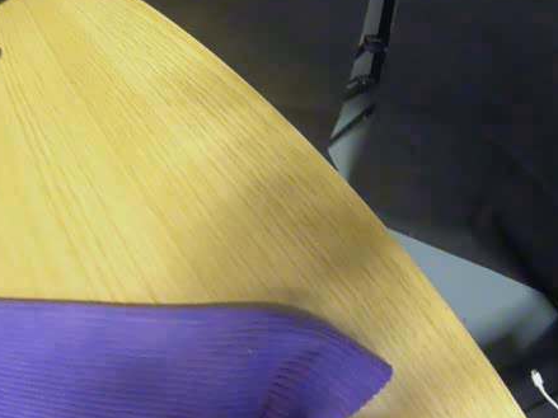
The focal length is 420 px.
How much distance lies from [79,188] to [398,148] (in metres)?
0.73

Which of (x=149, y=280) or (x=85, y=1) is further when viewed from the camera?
(x=85, y=1)

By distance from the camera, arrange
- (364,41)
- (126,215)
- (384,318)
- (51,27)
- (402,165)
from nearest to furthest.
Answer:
1. (384,318)
2. (126,215)
3. (51,27)
4. (364,41)
5. (402,165)

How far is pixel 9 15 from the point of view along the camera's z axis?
303 mm

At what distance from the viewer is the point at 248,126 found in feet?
0.64

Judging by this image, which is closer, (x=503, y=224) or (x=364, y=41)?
(x=364, y=41)

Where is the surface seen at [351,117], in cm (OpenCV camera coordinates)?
(15.7, -22.9, 86.7)

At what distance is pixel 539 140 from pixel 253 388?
0.58 metres

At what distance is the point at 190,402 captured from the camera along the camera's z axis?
0.13 m

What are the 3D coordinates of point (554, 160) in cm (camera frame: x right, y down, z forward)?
(40.8, -10.5, 51.2)

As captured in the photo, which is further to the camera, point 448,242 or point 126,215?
point 448,242

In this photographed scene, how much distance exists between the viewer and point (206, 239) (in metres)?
0.17

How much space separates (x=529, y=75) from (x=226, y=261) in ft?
1.68

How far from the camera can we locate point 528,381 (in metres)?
0.45

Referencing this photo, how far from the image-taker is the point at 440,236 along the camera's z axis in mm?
938

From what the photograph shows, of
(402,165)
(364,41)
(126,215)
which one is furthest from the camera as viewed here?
(402,165)

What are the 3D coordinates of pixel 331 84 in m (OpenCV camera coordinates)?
(0.098, -0.267, 0.733)

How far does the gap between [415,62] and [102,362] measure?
0.64 meters

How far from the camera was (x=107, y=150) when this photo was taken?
0.20 m

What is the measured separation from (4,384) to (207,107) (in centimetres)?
18.3

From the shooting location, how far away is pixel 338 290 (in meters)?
0.15

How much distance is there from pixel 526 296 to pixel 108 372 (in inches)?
38.66

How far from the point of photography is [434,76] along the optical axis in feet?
1.96
